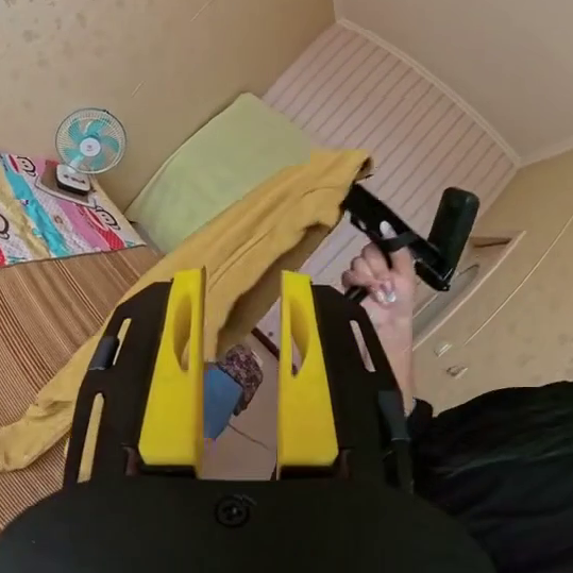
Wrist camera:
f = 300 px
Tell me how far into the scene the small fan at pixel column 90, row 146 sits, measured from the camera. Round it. 115 cm.
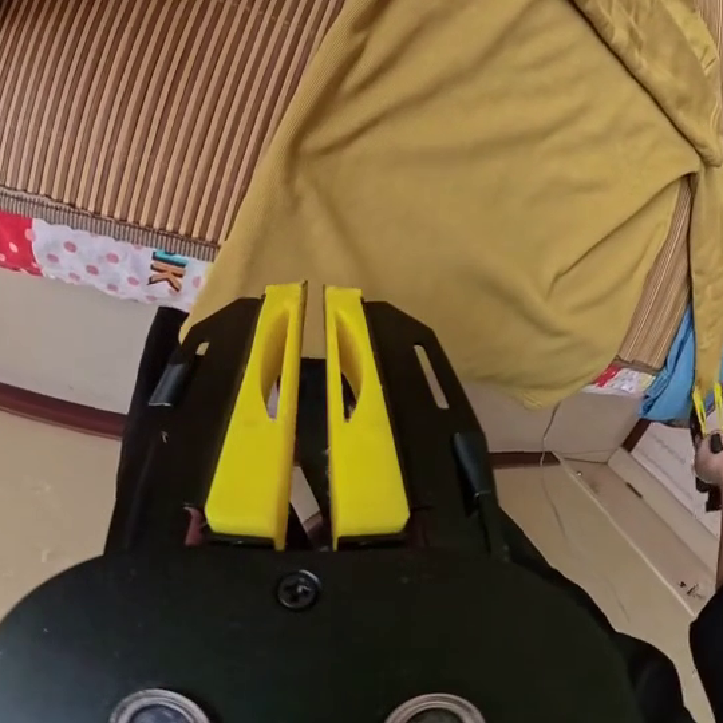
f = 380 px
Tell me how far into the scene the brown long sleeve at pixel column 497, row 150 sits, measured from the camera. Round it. 32 cm.
